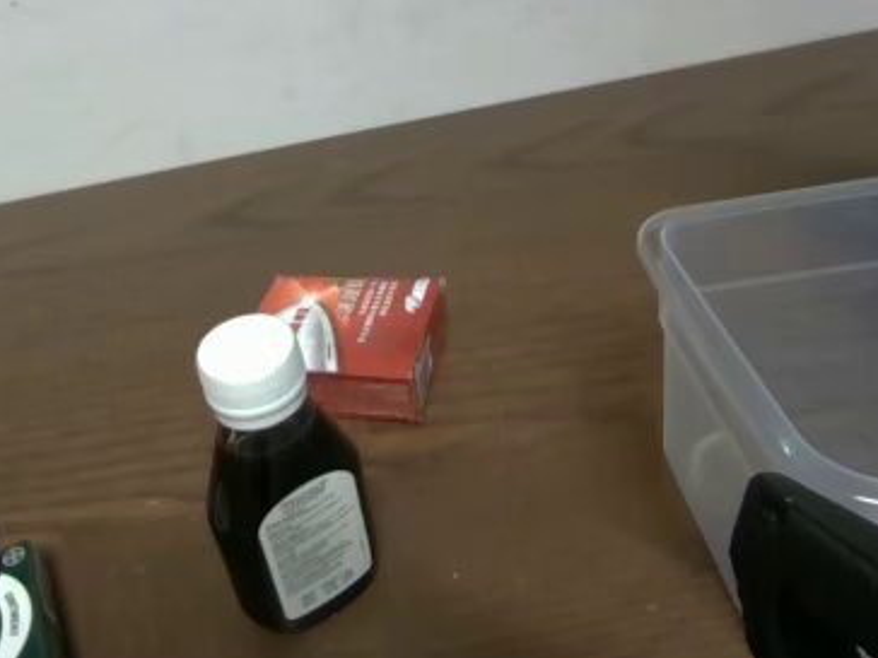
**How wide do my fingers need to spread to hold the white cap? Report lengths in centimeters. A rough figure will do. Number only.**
3

